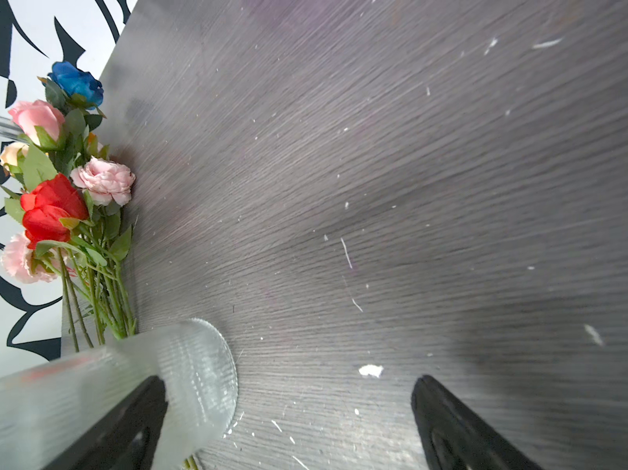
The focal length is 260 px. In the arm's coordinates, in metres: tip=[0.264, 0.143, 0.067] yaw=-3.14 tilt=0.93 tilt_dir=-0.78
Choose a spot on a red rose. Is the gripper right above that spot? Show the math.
Red rose: at (54, 201)
Going straight down, the gripper lands at: (365, 354)
Offset right in the image ≈ -0.331 m
Offset up in the image ≈ 0.116 m
Image right, in the arm's axes = (cos(yaw), sin(yaw)) = (cos(-3.14), sin(-3.14)) = (-1.000, -0.002)
Image up, in the arm's axes = (-sin(yaw), cos(yaw)) = (0.002, -1.000)
Move = offset right * image right + offset up * image up = -0.331 * (-1.000, -0.002) + 0.116 * (0.002, -1.000) = (0.331, -0.115) m
New position = tip + move = (0.264, 0.143) + (0.331, -0.115) = (0.595, 0.028) m
Length of the move = sqrt(0.331^2 + (-0.115)^2) = 0.350 m
Lined up (within 0.02 m)? 0.350 >= 0.02, so no
